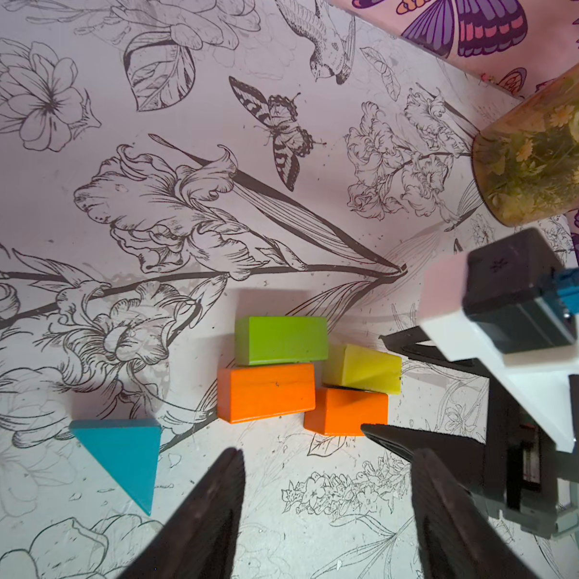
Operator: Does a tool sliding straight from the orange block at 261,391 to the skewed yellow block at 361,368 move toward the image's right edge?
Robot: yes
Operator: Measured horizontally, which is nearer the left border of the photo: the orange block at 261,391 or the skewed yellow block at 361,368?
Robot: the orange block
